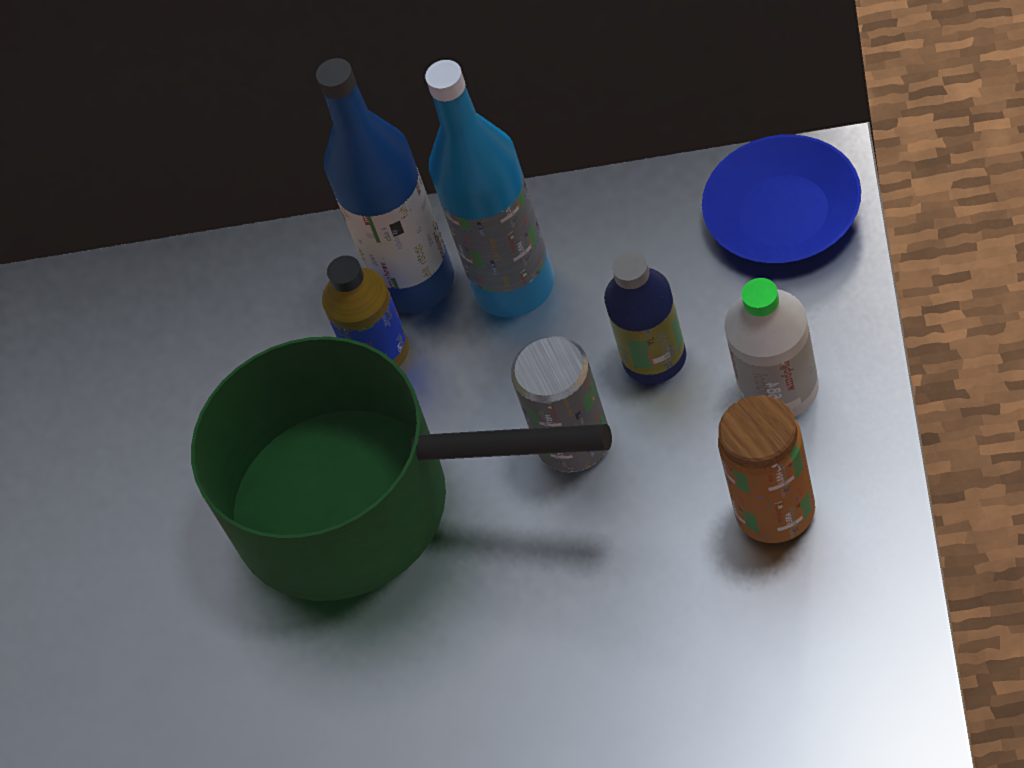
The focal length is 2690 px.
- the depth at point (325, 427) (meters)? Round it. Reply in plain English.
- The camera is 2.4 m from point (325, 427).
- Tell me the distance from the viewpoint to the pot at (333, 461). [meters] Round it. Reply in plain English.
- Somewhere near 2.4 m.
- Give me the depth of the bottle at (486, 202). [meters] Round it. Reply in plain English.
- That's 2.3 m.
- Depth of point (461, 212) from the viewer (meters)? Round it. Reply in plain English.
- The depth is 2.3 m.
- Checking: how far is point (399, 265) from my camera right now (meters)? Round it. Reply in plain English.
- Looks like 2.4 m.
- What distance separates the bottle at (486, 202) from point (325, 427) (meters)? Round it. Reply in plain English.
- It comes to 0.3 m.
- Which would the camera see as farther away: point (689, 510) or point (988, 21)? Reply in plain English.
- It would be point (988, 21).
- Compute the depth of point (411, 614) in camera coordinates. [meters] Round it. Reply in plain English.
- 2.3 m.
